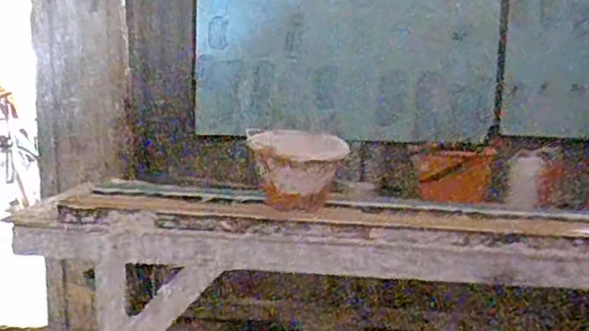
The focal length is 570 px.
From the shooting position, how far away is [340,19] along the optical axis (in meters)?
2.21

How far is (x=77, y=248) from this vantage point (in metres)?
1.40

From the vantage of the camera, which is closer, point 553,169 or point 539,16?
point 553,169

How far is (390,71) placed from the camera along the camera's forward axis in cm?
223.9

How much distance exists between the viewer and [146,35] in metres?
2.17

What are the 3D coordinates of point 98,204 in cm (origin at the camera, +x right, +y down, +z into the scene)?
(-47.3, 9.5, 139.0)

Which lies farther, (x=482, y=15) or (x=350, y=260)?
(x=482, y=15)

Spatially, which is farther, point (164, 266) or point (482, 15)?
point (482, 15)

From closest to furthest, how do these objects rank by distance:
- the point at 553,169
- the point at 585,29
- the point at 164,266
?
the point at 164,266
the point at 553,169
the point at 585,29

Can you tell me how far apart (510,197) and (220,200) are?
100.6 cm

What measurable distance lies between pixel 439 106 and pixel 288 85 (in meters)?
0.59

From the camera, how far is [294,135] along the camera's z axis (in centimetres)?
150.2

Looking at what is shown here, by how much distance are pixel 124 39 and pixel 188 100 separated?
0.37 m

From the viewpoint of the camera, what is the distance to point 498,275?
142.1 cm

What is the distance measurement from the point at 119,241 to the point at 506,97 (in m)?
1.60

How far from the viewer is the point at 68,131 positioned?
224.4cm

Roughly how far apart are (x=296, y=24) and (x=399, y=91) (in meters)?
0.48

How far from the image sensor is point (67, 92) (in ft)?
7.24

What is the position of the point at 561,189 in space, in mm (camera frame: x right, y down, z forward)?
(836, 75, 1799)

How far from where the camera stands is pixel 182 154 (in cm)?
225.0

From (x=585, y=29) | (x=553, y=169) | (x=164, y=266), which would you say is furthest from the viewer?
(x=585, y=29)

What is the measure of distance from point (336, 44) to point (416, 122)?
433 mm

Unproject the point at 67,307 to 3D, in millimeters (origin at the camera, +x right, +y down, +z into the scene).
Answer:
(-890, 560, 2257)
